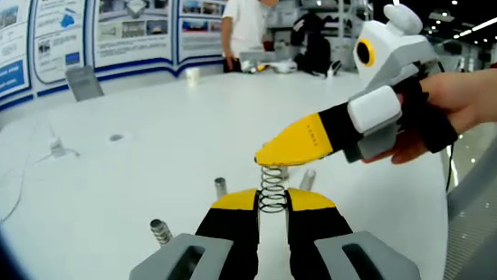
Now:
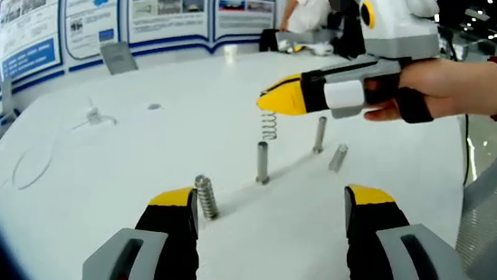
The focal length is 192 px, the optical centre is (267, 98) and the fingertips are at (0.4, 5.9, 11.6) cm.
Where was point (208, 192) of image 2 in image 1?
[166, 235]
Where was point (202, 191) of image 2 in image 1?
[160, 236]
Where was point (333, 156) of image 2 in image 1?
[301, 182]
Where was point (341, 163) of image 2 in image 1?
[310, 188]
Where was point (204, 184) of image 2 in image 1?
[160, 228]
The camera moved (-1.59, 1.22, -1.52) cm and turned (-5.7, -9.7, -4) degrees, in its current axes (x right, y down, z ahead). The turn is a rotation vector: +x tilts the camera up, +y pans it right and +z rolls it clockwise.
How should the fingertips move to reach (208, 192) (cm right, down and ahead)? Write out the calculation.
Same point in image 1: (166, 235)
Lens distortion: too large to triangulate
Depth ≈ 15.6 cm
Right of the camera ≈ -5.4 cm
Down from the camera ≈ 8.6 cm
Offset = (right, down, depth) - fingertips = (-5.4, 8.6, 15.6) - (0.4, 5.9, 11.6) = (-5.8, 2.7, 4.0) cm
Between the fingers? no
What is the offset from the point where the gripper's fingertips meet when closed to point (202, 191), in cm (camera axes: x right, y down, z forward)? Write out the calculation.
Same point in image 1: (160, 236)
Lens distortion: too large to triangulate
Depth ≈ 15.0 cm
Right of the camera ≈ -5.8 cm
Down from the camera ≈ 8.3 cm
Offset = (right, down, depth) - fingertips = (-5.8, 8.3, 15.0) - (0.4, 5.9, 11.6) = (-6.2, 2.4, 3.4) cm
Between the fingers? no
